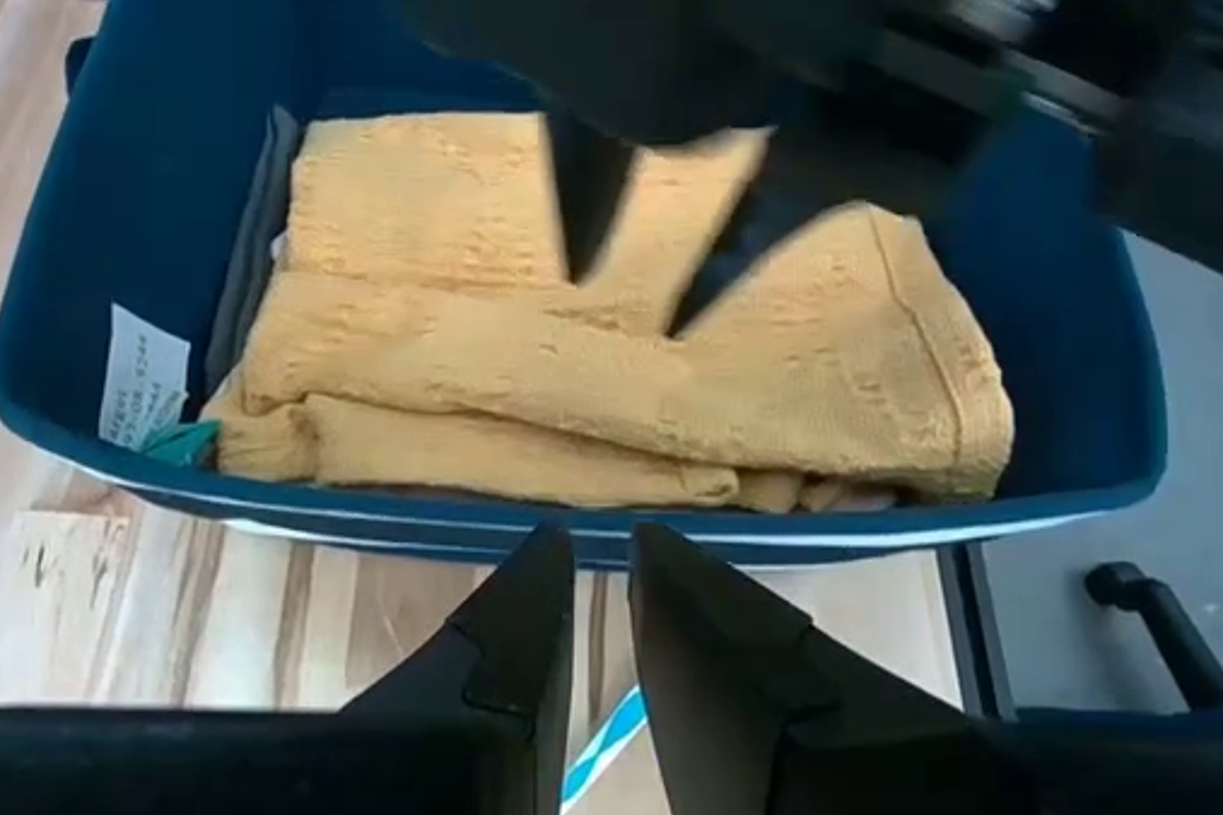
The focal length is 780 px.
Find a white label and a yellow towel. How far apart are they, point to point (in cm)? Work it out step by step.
White label: at (143, 384), depth: about 24.5 cm
Yellow towel: at (454, 372), depth: about 25.5 cm
Difference in the image plane: about 9.8 cm
Depth difference = 25.5 - 24.5 = 1.0 cm
Distance = sqrt(difference in the image plane^2 + depth difference^2) = sqrt(9.8^2 + 1.0^2) = 9.9 cm
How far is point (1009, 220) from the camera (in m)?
0.256
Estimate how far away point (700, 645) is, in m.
0.071
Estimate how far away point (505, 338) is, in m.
0.262
